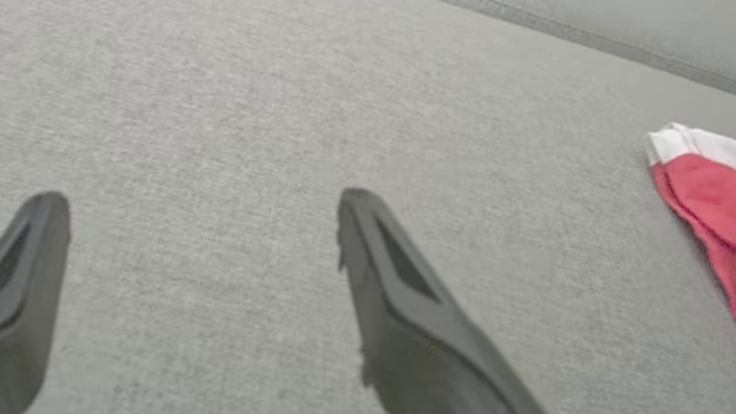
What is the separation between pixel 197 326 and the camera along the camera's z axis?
184 mm

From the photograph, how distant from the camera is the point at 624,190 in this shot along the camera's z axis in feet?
1.036

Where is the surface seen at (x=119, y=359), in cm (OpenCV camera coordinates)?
(-6.3, 4.0, 16.8)

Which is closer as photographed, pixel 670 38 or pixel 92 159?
pixel 92 159

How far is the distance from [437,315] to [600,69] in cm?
37.9

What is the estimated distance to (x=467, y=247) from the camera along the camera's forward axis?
24.8cm

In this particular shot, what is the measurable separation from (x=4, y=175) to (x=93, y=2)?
0.122m

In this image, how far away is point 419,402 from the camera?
8.6 cm

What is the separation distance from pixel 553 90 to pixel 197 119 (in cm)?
20.4

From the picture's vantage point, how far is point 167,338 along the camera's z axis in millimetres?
177

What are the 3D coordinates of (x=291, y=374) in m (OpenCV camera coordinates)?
(-0.021, 0.045, 0.186)

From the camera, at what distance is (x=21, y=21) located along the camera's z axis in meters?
0.250

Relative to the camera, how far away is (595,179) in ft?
1.032

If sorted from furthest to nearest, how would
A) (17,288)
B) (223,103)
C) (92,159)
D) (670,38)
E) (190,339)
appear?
(670,38), (223,103), (92,159), (190,339), (17,288)

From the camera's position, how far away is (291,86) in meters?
0.284

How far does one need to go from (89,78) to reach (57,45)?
0.024 meters

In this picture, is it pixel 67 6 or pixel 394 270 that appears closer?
pixel 394 270

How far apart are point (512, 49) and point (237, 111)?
0.210 m

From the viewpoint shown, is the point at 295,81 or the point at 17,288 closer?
the point at 17,288

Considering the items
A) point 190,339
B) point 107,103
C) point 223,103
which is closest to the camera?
point 190,339

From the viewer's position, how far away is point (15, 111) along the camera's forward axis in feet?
0.691

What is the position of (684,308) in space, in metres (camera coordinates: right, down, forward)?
(0.107, 0.034, 0.269)

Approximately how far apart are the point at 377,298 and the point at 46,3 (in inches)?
9.67
